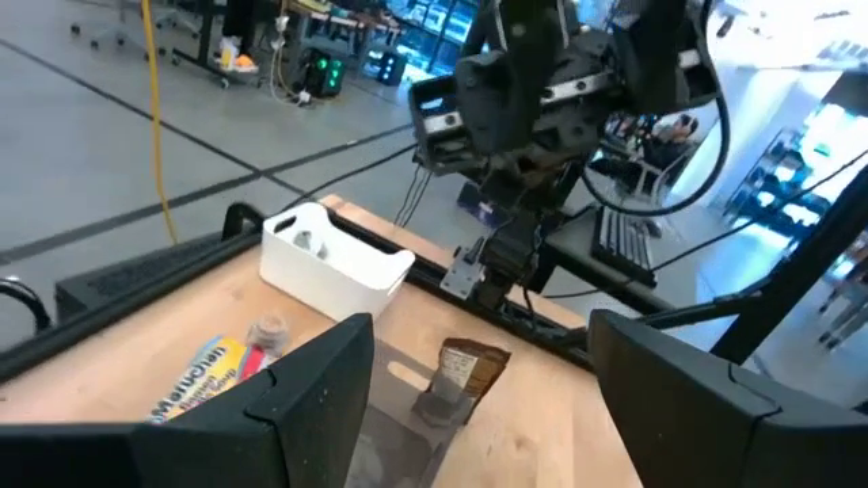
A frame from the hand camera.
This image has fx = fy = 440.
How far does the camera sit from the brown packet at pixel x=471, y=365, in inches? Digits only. 18.9
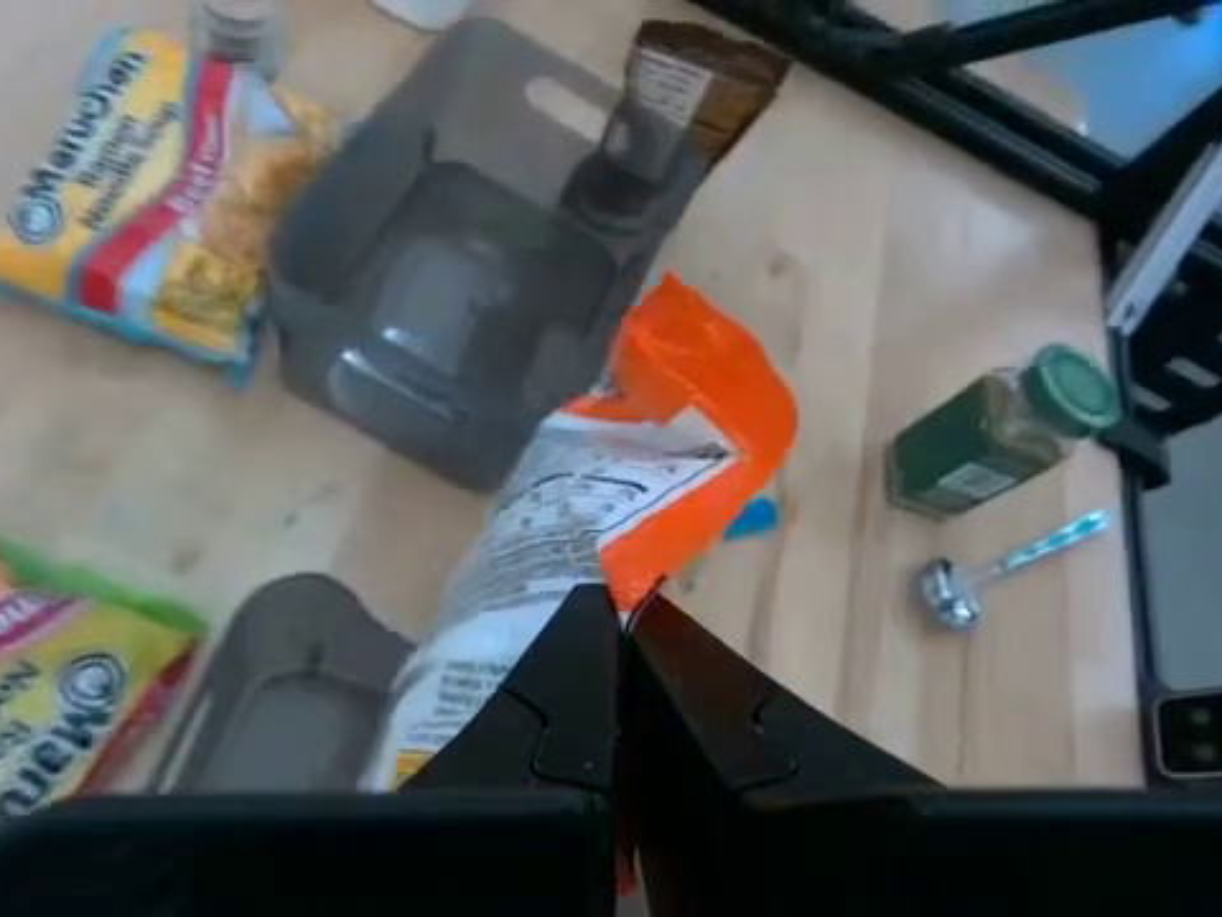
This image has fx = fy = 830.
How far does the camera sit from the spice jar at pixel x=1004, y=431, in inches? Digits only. 15.1
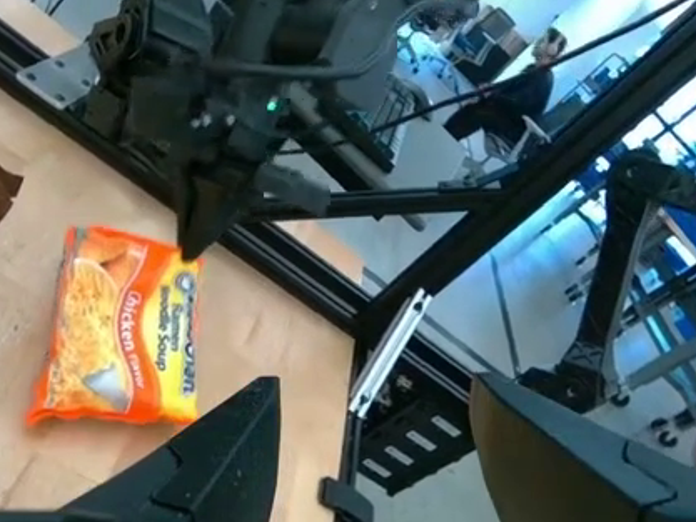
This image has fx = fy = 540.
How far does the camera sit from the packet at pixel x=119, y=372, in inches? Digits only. 14.3
